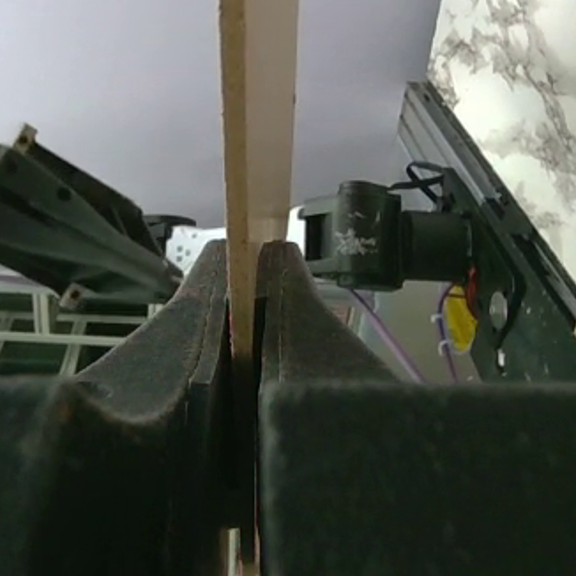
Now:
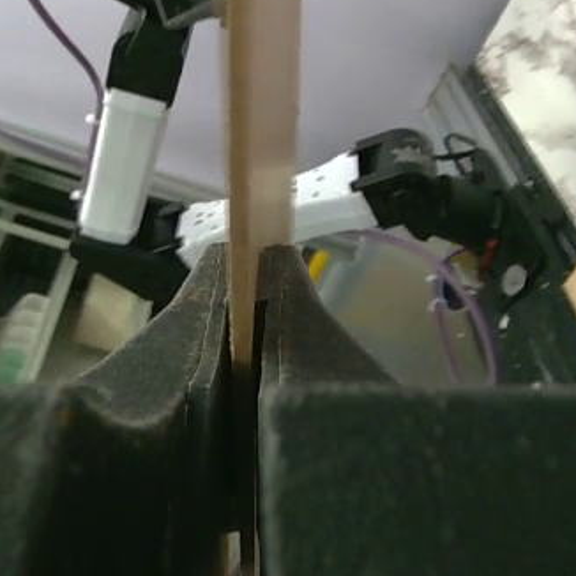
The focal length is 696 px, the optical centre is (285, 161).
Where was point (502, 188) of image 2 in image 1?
[472, 207]
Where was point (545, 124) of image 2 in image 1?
[493, 130]
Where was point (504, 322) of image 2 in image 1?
[500, 359]
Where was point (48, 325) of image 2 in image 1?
hidden
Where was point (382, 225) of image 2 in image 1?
[348, 288]
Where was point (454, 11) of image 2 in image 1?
[394, 30]
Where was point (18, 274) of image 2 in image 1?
hidden
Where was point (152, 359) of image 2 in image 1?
on the gripper
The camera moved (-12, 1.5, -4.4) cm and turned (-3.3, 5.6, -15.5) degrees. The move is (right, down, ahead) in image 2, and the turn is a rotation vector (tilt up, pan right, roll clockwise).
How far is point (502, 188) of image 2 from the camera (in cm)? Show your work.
Match in image 1: (472, 207)
Lens distortion: small
Without the rotation = (472, 207) rotated by (3.3, -5.6, 15.5) degrees = (388, 205)
Parallax in x = 388 - 502 = -114 px
Pixels from centre = 388 - 285 = 103 px
Depth = (focal length * move right - pixels from centre * move ahead) / parallax = (696 * (-12) - 103 * (-4.4)) / (-114) = (-8352 - (-453.2)) / (-114) = -7898.8 / (-114) = 69.3 cm
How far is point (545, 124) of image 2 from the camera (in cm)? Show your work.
Match in image 1: (493, 130)
Lens distortion: small
Without the rotation = (493, 130) rotated by (3.3, -5.6, 15.5) degrees = (428, 138)
Parallax in x = 428 - 545 = -117 px
Pixels from centre = 428 - 285 = 143 px
Depth = (focal length * move right - pixels from centre * move ahead) / parallax = (696 * (-12) - 143 * (-4.4)) / (-117) = (-8352 - (-629.2)) / (-117) = -7722.8 / (-117) = 66.0 cm
